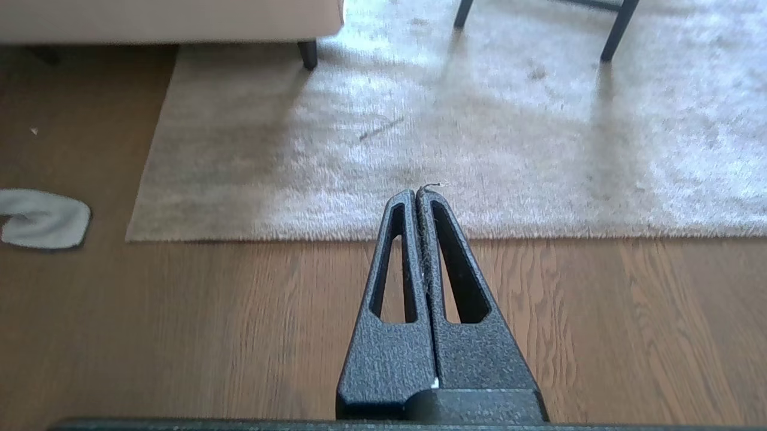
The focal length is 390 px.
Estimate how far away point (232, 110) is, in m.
0.881
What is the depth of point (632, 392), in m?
0.643
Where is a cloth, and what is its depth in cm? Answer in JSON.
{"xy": [42, 218], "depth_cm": 74.9}
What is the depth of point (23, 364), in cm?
67.7
